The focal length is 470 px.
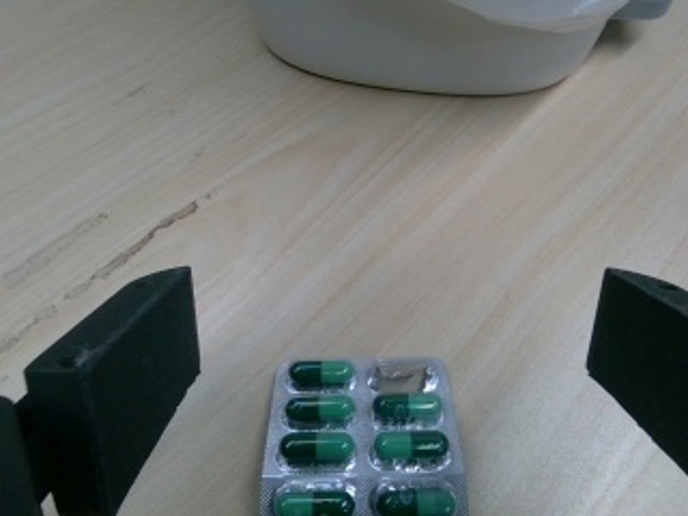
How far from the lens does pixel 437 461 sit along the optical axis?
0.133m

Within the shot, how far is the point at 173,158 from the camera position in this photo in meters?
0.211

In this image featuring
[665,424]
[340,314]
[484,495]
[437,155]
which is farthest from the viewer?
[437,155]

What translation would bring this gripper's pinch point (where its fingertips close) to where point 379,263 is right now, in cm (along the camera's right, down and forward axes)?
(0.2, -0.5, 6.8)

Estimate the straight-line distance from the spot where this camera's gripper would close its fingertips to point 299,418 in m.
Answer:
0.056

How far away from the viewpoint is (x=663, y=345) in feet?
0.257

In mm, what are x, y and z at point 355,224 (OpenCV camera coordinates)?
(5, -14, 190)

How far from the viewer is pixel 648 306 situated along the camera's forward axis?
0.082 m

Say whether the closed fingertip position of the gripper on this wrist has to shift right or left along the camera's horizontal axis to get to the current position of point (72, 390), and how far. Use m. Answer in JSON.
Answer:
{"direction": "left", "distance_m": 0.048}

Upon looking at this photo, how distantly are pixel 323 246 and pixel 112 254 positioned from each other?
83 millimetres

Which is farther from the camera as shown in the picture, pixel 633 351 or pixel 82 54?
pixel 82 54

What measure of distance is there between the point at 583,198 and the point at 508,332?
0.073 meters

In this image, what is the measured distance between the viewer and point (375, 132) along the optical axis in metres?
0.217

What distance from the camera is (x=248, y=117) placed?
0.732ft

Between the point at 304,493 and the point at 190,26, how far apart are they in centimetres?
24.7

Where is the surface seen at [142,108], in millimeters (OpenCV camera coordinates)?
(-98, -73, 228)

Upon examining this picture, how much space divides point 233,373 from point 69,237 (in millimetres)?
92

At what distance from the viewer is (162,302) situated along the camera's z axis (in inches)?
3.30

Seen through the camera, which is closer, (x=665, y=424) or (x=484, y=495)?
(x=665, y=424)

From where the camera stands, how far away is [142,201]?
199 mm

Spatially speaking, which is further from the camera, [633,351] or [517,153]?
[517,153]

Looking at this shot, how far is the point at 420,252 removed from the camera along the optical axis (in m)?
0.183

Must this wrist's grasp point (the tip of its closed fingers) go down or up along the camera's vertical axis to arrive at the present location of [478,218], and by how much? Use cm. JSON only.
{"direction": "up", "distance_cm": 2.4}

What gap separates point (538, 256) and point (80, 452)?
164mm

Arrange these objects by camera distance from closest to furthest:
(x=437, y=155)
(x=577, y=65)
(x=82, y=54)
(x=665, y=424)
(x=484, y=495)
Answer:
(x=665, y=424)
(x=484, y=495)
(x=437, y=155)
(x=577, y=65)
(x=82, y=54)

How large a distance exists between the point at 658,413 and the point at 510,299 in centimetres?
9.3

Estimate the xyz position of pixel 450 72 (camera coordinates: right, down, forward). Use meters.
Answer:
(0.048, -0.084, 0.210)
